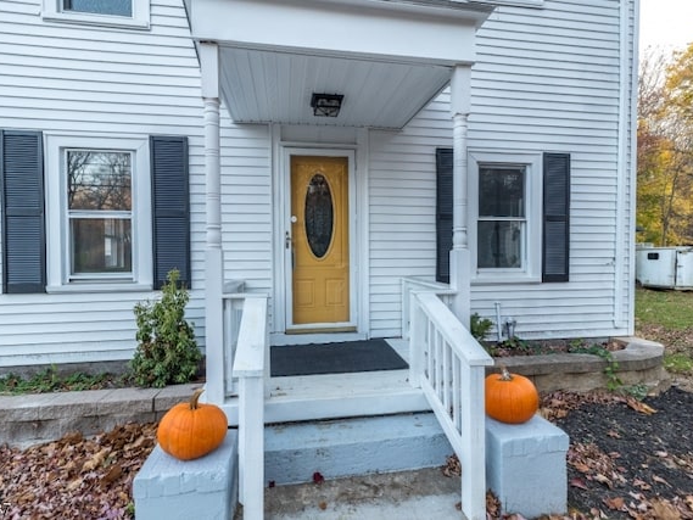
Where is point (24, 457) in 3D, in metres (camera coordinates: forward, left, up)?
(2.42, 2.11, -1.29)

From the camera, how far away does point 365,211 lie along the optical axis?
383 cm

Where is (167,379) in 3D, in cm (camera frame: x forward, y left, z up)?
(291, 140, -93)

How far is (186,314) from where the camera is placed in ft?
11.6

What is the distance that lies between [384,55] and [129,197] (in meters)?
2.59

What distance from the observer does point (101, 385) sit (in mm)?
3083

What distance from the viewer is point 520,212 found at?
14.0 ft

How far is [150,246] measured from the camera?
345cm

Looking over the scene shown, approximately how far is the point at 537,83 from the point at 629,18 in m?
1.25

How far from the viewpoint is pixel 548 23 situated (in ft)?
13.7

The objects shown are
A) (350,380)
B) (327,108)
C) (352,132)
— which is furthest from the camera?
(352,132)

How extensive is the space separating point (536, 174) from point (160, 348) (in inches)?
160

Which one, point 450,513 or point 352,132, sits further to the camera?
point 352,132

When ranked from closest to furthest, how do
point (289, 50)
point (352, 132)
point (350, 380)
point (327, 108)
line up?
point (289, 50)
point (350, 380)
point (327, 108)
point (352, 132)

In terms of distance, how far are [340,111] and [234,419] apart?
2.65 metres

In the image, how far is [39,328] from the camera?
10.8 ft

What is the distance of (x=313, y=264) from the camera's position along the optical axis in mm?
3870

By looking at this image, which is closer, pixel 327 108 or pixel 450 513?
pixel 450 513

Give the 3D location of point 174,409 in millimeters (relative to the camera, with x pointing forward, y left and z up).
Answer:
(1852, 852, -742)

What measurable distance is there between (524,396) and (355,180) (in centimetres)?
252

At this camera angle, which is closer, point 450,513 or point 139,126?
point 450,513

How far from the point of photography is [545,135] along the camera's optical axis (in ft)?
13.8

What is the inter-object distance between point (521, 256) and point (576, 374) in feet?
4.51
